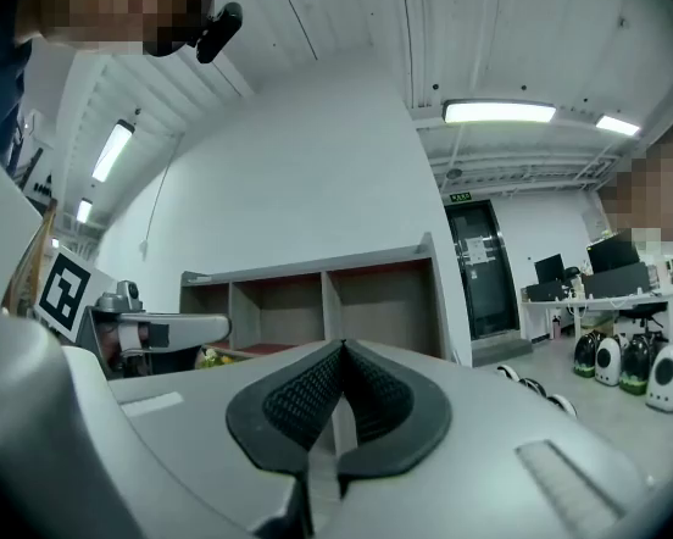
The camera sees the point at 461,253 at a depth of 283.8 cm.
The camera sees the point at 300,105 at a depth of 79.0 cm.
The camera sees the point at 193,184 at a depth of 97.2 cm.
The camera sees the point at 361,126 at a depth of 63.7 cm.
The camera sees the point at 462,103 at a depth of 89.0 cm.
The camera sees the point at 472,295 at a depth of 266.8 cm.
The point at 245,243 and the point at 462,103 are 176.1 cm apart.
